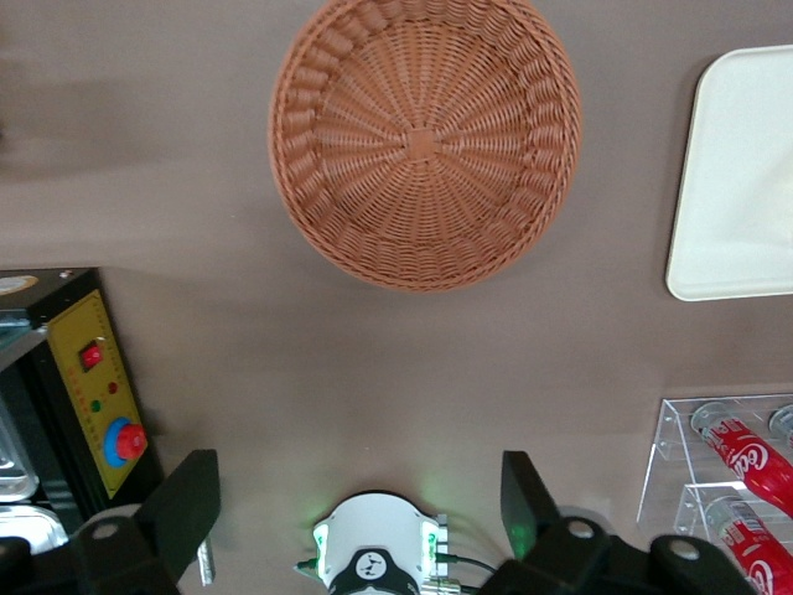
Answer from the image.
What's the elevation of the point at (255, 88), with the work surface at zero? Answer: It's 0 millimetres up.
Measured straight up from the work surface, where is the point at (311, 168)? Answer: It's 21 millimetres up.
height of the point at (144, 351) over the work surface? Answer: It's 0 millimetres up.
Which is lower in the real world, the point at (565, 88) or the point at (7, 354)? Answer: It's the point at (565, 88).
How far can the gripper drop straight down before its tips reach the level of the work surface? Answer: The tips are 399 millimetres up.
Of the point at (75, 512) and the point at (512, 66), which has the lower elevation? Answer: The point at (512, 66) is lower.
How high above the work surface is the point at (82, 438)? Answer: It's 125 millimetres up.
